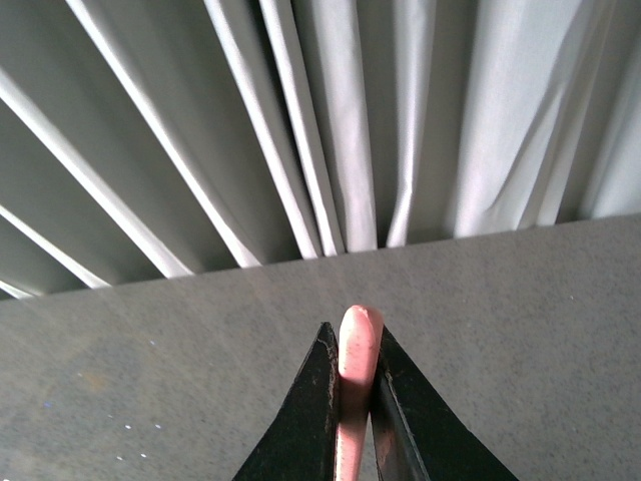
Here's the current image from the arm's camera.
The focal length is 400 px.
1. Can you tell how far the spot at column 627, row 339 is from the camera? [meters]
Approximately 0.424 meters.
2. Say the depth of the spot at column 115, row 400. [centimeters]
51.4 centimeters from the camera.
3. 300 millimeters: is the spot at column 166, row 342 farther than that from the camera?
yes
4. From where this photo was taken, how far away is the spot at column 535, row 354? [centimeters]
It's 43.5 centimeters away.
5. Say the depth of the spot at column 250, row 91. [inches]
Estimated at 15.4 inches.
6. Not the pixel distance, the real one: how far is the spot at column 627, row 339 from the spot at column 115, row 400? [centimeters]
Looks like 61.1 centimeters.
